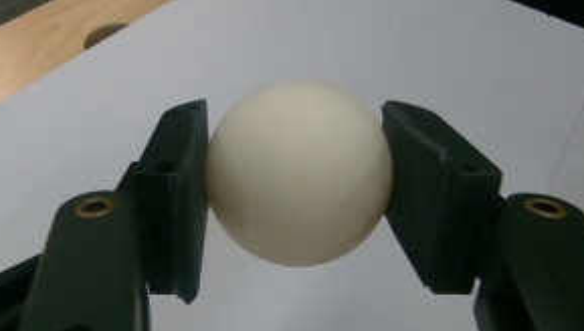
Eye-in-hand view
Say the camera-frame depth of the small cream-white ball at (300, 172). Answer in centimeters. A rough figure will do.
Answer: 10 centimeters
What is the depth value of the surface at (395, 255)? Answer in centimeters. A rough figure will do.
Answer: 23 centimeters
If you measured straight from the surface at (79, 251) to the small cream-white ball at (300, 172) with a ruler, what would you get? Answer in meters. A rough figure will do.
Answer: 0.05 meters
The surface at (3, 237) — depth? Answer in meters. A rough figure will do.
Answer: 0.21 meters
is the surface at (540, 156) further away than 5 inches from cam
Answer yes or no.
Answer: yes
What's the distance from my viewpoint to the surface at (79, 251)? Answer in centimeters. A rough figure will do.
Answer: 6 centimeters
